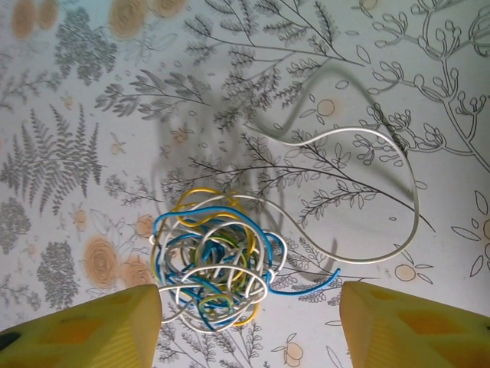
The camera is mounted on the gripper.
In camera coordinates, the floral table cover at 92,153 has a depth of 240 millimetres.
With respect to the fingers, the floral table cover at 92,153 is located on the left.
